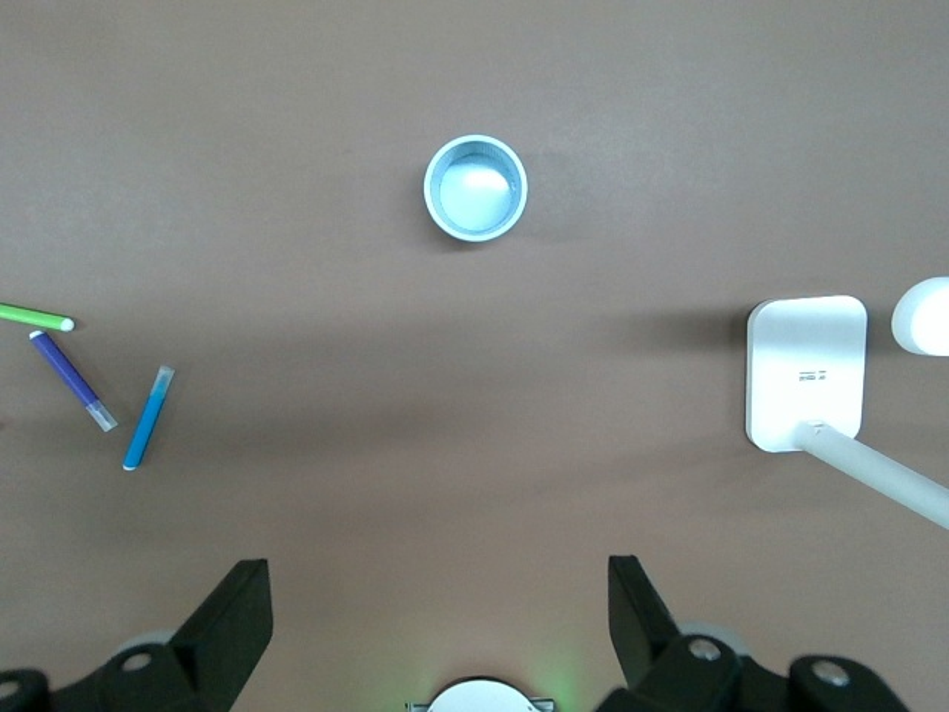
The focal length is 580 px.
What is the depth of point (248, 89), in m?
0.576
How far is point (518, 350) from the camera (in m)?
0.626
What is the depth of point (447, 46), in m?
0.564
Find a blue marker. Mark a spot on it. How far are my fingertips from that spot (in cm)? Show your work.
Where the fingertips would meet: at (440, 567), depth ≈ 16.4 cm
Blue marker: at (40, 340), depth ≈ 62.2 cm
Ahead = object depth − fingertip depth = 62.2 − 16.4 = 45.8 cm
Right of the fingertips ≈ -46.8 cm
Down from the fingertips ≈ -7.9 cm
Total distance = √(ahead² + right² + down²) = √(45.8² + (-46.8)² + (-7.9)²) = 66.0 cm
